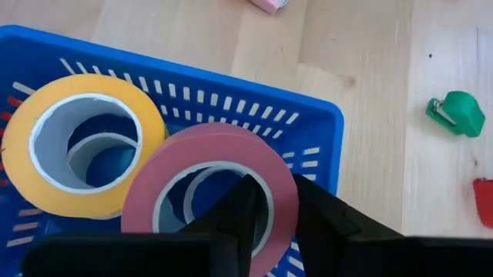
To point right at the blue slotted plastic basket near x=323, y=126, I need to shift 28 millimetres to the right and 19 millimetres up.
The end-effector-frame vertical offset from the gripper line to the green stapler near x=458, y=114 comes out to 11 millimetres up.
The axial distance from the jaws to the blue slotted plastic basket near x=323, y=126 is 26 millimetres.
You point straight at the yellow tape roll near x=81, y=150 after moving 96 millimetres to the left and 8 millimetres up.
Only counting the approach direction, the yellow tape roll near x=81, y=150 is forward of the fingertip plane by 20 millimetres.
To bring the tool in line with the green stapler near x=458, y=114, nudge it right.
